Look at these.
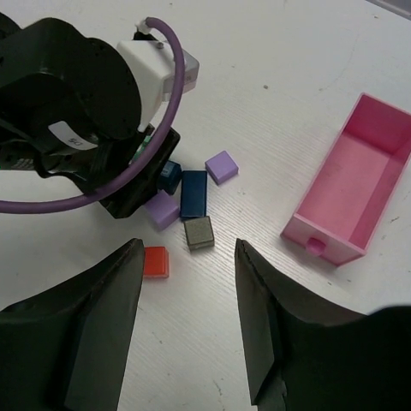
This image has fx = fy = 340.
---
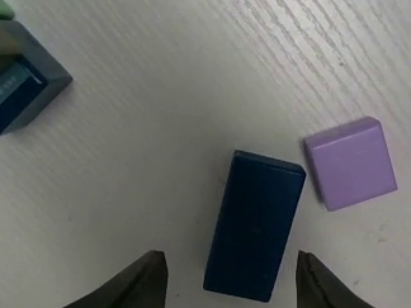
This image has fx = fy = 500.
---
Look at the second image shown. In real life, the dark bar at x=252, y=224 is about 0.061m long.
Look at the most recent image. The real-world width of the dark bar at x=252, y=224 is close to 0.030m.
